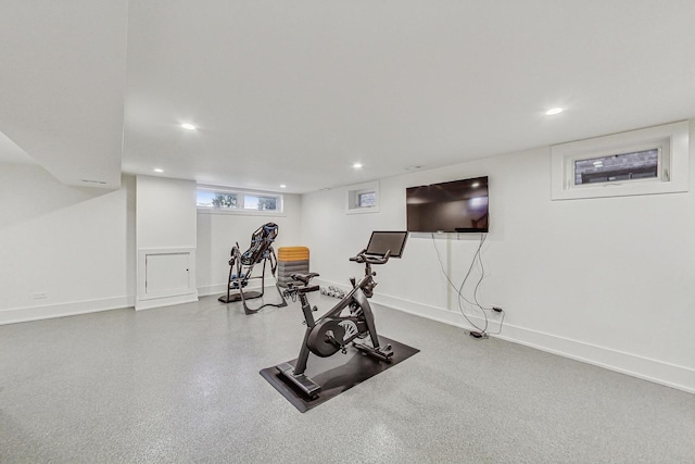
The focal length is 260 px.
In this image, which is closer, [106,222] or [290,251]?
[106,222]

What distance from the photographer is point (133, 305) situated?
4.88m

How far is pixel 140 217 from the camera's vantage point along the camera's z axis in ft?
15.6

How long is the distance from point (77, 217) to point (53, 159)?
2344 mm

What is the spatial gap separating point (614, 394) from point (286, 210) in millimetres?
6390

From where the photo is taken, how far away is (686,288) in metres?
2.38

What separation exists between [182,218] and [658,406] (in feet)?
21.9

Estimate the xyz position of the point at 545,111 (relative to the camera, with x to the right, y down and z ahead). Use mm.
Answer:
(1613, -981, 2156)

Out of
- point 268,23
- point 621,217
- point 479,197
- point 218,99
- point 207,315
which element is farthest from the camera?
point 207,315

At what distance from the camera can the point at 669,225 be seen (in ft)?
8.06

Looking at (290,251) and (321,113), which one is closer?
(321,113)

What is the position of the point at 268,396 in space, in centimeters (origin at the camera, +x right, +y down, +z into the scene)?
(-68, 141, 228)

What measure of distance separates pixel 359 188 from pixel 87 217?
483 centimetres

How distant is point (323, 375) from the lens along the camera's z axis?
8.64 feet

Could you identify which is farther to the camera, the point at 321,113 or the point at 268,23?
the point at 321,113

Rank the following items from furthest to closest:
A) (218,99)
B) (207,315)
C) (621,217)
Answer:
(207,315) > (621,217) > (218,99)

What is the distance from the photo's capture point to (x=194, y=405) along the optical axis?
2.15m

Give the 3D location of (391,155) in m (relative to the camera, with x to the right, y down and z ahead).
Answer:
(0.58, -1.00, 3.47)

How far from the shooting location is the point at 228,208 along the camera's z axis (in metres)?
6.11

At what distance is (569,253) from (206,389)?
3971 mm

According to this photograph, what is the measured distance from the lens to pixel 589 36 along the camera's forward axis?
129 cm

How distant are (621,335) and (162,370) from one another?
183 inches

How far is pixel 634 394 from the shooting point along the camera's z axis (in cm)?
228
